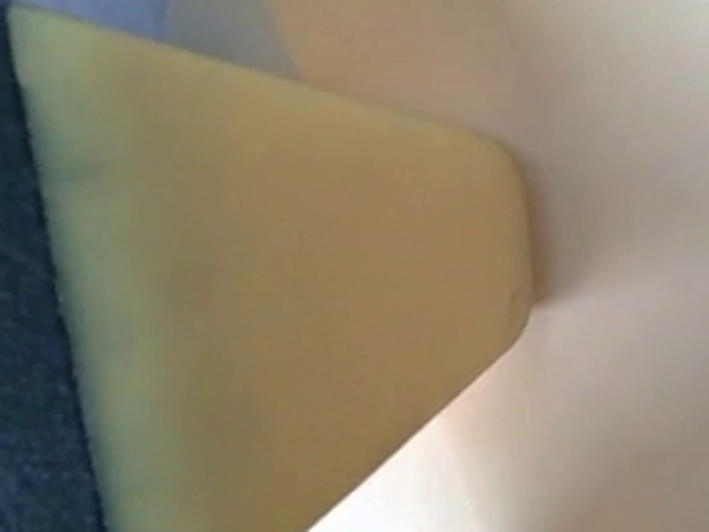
Input: The spot at pixel (595,63) is how far from the camera? Use centimetres. Digits only.
Output: 7.2
Input: The spot at pixel (230,16) is how far from the camera? Use centimetres. Digits only.
Output: 10.2
Input: The spot at pixel (483,266) is how far from the camera? Use centimetres. Digits only.
Output: 7.2
Input: The spot at pixel (585,208) is how far from the camera? Use centimetres. Digits only.
Output: 7.6
Input: The spot at pixel (518,103) is how far from the camera? Use centimetres. Digits only.
Output: 7.8
Input: The spot at pixel (38,156) is how far from the camera? Use centimetres. Digits only.
Output: 5.1
